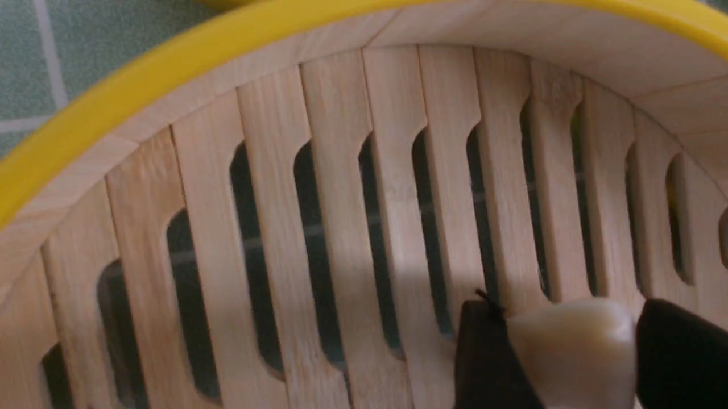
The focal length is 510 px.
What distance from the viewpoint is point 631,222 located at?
13.0cm

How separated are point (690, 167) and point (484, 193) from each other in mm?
52

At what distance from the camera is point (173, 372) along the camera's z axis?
0.106m

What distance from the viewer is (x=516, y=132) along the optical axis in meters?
0.124

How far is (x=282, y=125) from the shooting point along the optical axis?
0.363 feet

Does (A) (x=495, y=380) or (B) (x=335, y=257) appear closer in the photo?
(A) (x=495, y=380)

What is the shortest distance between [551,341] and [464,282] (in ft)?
0.078

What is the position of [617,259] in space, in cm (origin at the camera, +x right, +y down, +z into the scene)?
(6.3, 1.2, 12.9)

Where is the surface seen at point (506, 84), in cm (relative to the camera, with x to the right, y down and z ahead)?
(3.3, -3.0, 12.2)

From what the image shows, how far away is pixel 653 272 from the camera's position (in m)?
0.130

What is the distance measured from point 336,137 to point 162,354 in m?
0.058

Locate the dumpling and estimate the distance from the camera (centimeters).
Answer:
[571,352], 10.5 centimeters

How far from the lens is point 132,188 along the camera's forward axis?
0.103 m

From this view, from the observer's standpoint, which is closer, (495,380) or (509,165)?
(495,380)

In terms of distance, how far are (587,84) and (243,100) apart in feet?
0.269

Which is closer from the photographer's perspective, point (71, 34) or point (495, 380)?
point (495, 380)

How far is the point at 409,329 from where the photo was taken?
4.66 inches

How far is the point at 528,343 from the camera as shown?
0.352 feet
